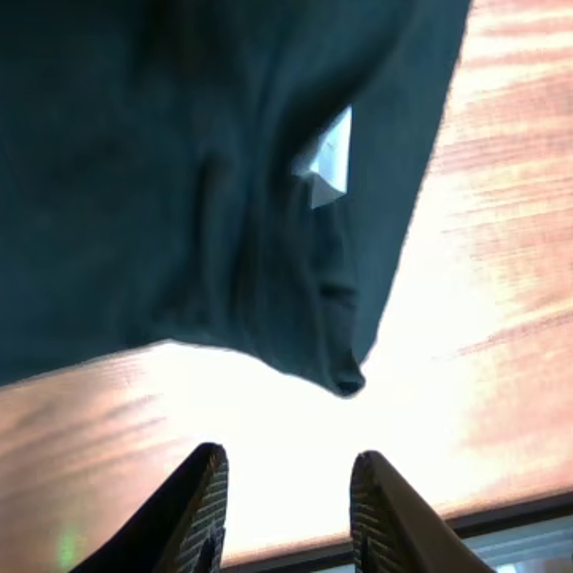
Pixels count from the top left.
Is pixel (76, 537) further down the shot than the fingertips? yes
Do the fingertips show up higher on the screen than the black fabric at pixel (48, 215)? no
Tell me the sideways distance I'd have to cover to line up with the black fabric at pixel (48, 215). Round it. 9 centimetres to the left
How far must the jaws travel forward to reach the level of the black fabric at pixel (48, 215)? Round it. 11 centimetres
